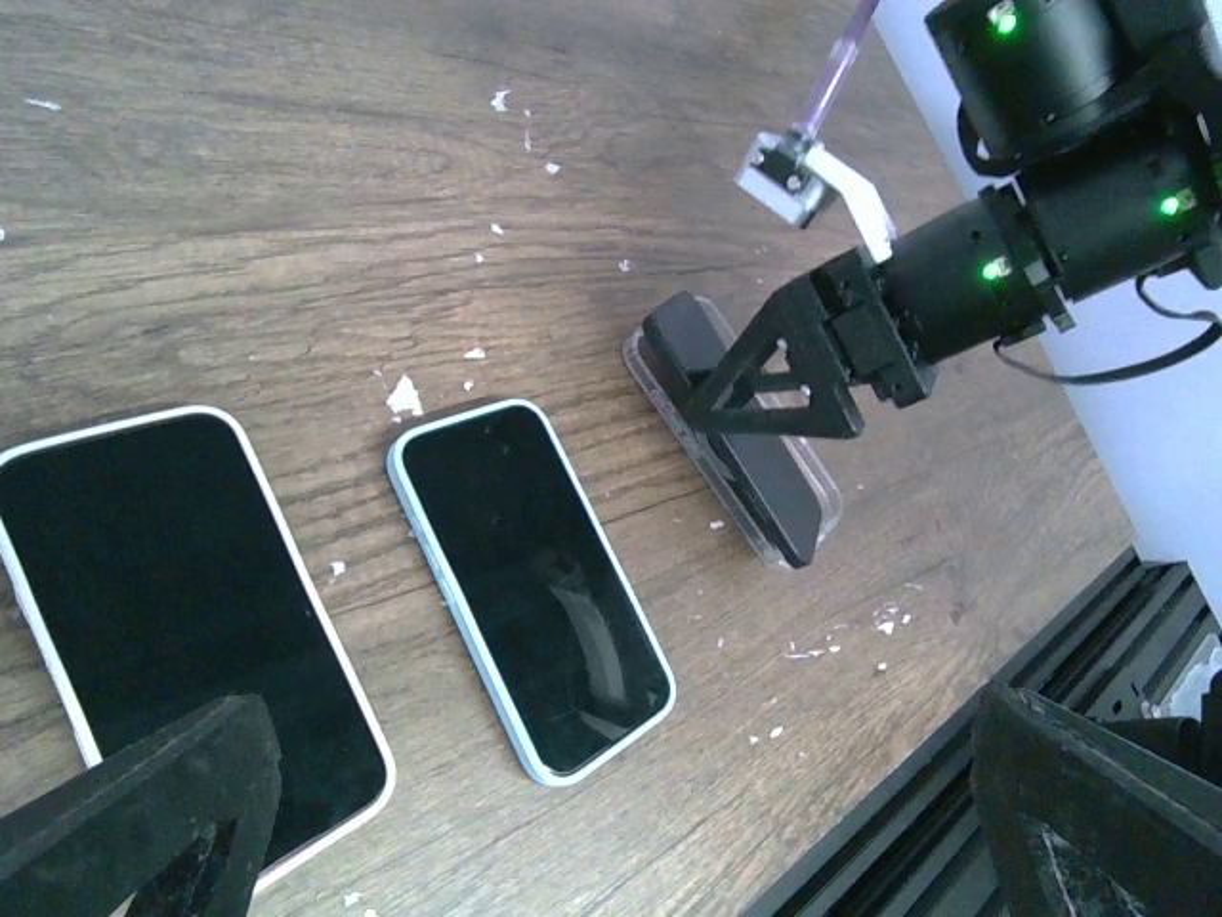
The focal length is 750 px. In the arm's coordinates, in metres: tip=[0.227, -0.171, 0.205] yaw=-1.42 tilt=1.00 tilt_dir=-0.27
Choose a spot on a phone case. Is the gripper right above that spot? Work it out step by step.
Phone case: at (426, 535)
Spot straight below the gripper: (313, 786)
Offset right in the picture: about 0.028 m
Offset up in the picture: about 0.090 m
Picture right, in the arm's axes = (cos(yaw), sin(yaw)) = (cos(-1.42), sin(-1.42)) = (0.150, -0.989)
Picture up, in the arm's axes = (-sin(yaw), cos(yaw)) = (0.989, 0.150)
Move = offset right * picture right + offset up * picture up = 0.028 * (0.150, -0.989) + 0.090 * (0.989, 0.150) = (0.093, -0.014) m
Goal = tip + move = (0.227, -0.171) + (0.093, -0.014) = (0.320, -0.185) m
Distance to move = sqrt(0.093^2 + (-0.014)^2) = 0.094 m
Lined up (within 0.02 m)? 0.094 >= 0.02, so no
